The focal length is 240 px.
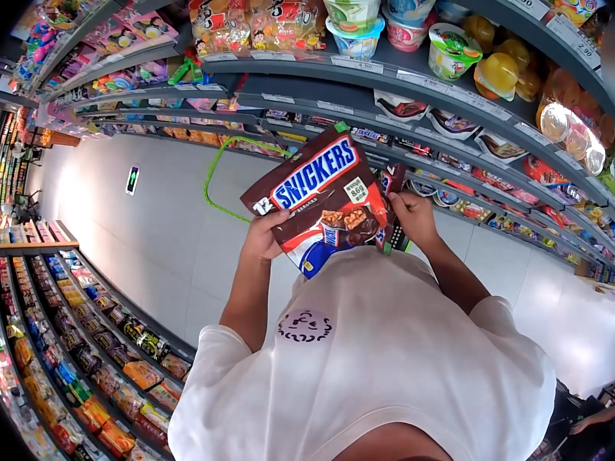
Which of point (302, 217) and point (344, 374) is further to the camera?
point (302, 217)

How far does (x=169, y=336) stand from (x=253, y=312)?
1704mm

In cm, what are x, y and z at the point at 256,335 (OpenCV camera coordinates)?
(-9.5, 19.4, 40.2)

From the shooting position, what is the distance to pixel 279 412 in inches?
6.72

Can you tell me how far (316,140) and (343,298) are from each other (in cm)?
25.9

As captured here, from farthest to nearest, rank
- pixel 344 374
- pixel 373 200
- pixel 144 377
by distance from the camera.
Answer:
pixel 144 377 > pixel 373 200 > pixel 344 374

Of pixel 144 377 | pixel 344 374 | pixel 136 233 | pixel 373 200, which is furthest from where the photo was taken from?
pixel 136 233

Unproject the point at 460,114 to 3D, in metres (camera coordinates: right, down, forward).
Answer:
(0.355, -0.272, 0.420)

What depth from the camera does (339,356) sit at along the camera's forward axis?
22.7 centimetres

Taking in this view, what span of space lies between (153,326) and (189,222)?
979mm

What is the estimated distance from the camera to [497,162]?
48.1cm

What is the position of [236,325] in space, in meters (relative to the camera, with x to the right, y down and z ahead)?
(-0.132, 0.175, 0.400)

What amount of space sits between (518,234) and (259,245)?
1449mm

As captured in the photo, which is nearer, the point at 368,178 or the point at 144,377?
the point at 368,178

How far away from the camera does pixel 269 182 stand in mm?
377

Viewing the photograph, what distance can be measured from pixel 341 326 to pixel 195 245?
1470 millimetres

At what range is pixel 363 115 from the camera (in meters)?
0.59

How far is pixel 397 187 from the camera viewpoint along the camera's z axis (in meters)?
0.43

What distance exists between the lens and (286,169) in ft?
1.23

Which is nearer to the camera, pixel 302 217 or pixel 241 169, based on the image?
pixel 302 217

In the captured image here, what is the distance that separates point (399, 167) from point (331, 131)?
15.7 cm

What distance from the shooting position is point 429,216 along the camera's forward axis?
1.301 feet

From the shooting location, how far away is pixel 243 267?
416 mm
